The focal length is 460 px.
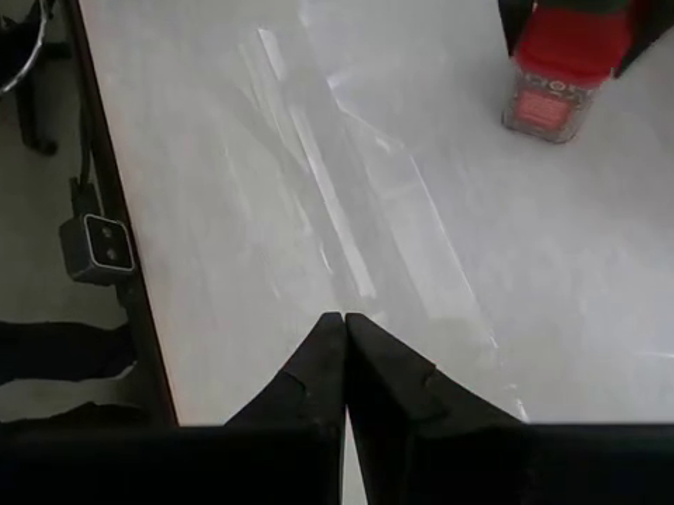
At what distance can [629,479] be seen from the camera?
0.037m

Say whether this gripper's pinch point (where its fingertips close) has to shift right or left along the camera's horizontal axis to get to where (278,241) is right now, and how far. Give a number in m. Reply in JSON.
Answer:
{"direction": "left", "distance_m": 0.047}

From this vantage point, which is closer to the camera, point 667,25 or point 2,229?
point 667,25

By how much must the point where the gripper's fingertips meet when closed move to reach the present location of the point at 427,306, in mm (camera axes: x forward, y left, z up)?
(197, -56, -17)

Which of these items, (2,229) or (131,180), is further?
(2,229)

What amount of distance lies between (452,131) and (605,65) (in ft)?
0.357

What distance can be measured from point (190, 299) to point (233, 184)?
0.096 meters

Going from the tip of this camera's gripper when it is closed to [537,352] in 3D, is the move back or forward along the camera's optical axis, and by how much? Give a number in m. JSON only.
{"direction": "forward", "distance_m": 0.178}

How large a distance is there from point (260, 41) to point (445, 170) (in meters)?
0.190

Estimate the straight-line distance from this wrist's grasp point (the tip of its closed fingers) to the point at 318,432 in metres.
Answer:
0.072

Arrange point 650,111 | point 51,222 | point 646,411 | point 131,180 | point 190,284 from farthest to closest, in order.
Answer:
1. point 51,222
2. point 131,180
3. point 190,284
4. point 650,111
5. point 646,411

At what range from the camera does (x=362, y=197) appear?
1.085ft

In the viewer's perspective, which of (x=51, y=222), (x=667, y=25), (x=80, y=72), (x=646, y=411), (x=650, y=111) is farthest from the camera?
(x=51, y=222)

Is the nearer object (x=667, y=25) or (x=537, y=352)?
(x=667, y=25)

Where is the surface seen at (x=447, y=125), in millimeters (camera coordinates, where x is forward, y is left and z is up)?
(326, -77, 89)

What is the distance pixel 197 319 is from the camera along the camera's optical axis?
343 millimetres

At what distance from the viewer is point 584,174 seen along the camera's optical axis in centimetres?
30.0

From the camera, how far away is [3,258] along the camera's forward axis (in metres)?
1.461

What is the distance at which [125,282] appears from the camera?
353mm

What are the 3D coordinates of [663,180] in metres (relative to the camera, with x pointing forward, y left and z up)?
(0.289, -0.198, 0.044)

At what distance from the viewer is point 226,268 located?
0.345 metres

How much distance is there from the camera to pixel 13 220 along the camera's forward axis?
58.07 inches

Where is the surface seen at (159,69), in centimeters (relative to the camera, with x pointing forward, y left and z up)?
(39.4, 15.8, 16.3)

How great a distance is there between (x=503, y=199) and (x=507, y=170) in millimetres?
20

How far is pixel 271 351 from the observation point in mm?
325

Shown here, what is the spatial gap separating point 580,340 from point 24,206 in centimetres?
170.8

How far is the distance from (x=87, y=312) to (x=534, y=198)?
138.2cm
